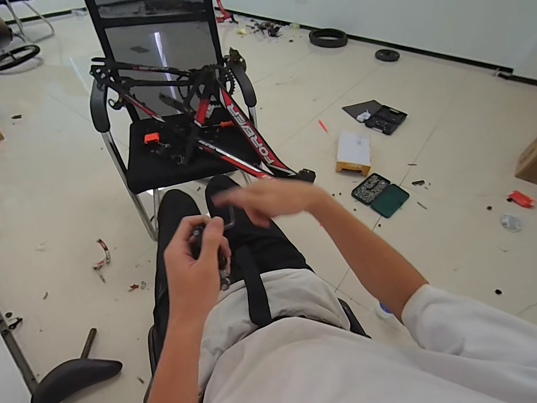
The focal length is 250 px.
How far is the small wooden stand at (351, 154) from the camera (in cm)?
157.0
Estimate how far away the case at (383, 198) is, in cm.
139.8
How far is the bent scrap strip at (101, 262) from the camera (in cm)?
113.4
